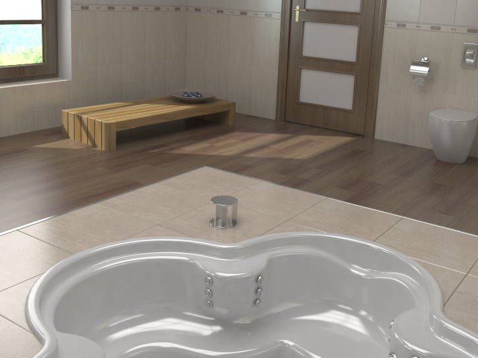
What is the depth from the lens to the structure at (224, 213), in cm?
317.8
